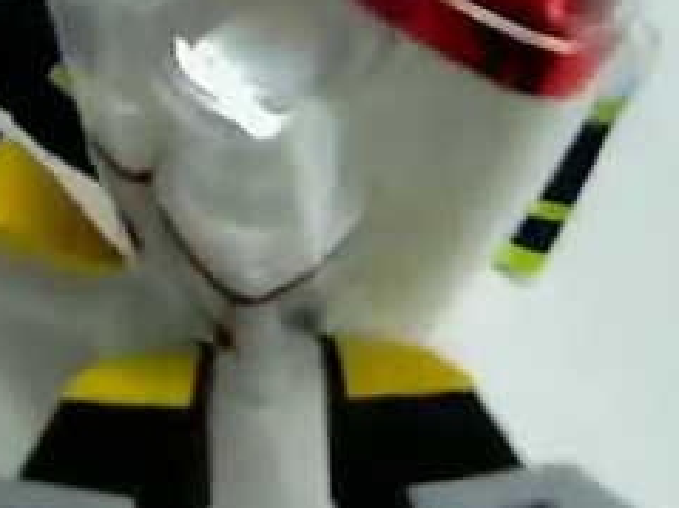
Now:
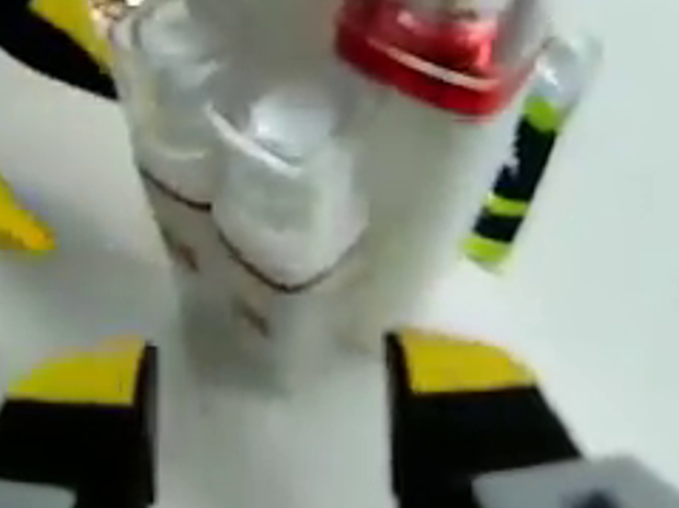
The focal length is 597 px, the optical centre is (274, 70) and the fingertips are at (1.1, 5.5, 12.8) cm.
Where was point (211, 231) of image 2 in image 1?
[154, 212]
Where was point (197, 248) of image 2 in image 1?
[143, 231]
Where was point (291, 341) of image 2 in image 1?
[259, 366]
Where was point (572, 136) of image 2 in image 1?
[623, 134]
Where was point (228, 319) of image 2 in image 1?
[188, 326]
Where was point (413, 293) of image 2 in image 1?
[424, 309]
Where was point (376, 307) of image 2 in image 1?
[375, 325]
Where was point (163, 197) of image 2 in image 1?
[114, 163]
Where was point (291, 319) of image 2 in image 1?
[257, 338]
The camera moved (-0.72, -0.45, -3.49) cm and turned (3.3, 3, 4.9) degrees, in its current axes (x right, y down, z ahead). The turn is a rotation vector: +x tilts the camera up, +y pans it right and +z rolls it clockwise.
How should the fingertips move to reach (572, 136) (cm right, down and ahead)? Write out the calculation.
Match in image 1: (623, 134)
Lens distortion: too large to triangulate
Estimated depth ≈ 24.9 cm
Right of the camera ≈ 13.7 cm
Down from the camera ≈ 3.1 cm
From the fingertips = (right, down, depth) - fingertips = (13.7, 3.1, 24.9) - (1.1, 5.5, 12.8) = (12.6, -2.4, 12.1) cm
Between the fingers? no
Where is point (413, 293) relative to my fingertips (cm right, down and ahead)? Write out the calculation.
Match in image 1: (424, 309)
Lens distortion: large, but it has little effect on this depth
Corrected for the turn = (424, 309) rotated by (-3.3, -3, -4.9) degrees = (416, 334)
Disparity in y = 334 - 293 = 41 px
Pixels from centre = 334 - 70 = 264 px
Depth = (focal length · move down - pixels from centre · move ahead) / disparity = (597 · (-0.45) - 264 · (-3.49)) / 41 = (-268.65 - (-921.36)) / 41 = 652.71 / 41 = 15.9 cm
Right of the camera ≈ 4.0 cm
Down from the camera ≈ 6.4 cm
From the fingertips = (right, down, depth) - fingertips = (4.0, 6.4, 15.9) - (1.1, 5.5, 12.8) = (2.9, 0.9, 3.1) cm
Between the fingers? no
